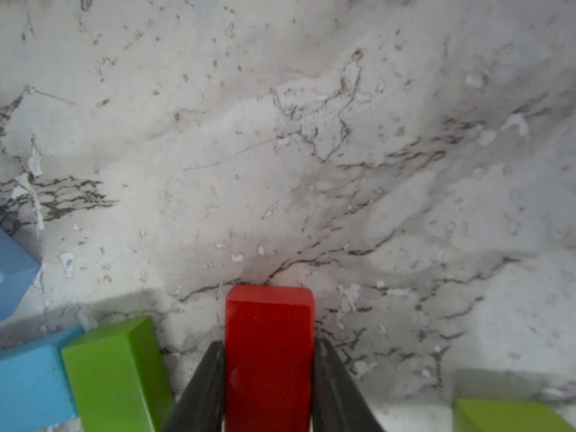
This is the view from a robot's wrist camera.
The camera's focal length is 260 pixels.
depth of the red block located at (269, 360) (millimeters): 86
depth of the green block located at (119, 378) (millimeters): 88
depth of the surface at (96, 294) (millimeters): 102
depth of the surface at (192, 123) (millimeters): 97
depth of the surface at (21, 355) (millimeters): 90
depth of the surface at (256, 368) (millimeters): 86
